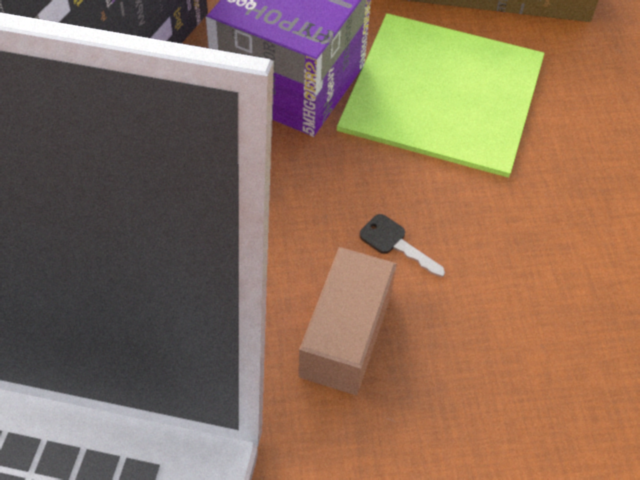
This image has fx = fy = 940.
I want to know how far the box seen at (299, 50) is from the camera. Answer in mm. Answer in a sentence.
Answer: The z-distance from the camera to the box seen at (299, 50) is 510 mm.
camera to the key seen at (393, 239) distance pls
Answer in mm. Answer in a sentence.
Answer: In camera coordinates, the key seen at (393, 239) has a depth of 515 mm.
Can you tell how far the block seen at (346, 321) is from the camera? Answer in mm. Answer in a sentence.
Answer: The distance from the camera to the block seen at (346, 321) is 451 mm.
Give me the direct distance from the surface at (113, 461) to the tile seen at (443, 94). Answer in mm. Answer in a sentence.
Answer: In the real scene, the surface at (113, 461) and the tile seen at (443, 94) are separated by 297 mm, point to point.
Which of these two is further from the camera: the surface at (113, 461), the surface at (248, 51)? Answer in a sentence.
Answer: Seen from the camera, of the surface at (113, 461) and the surface at (248, 51) the further one is the surface at (248, 51).
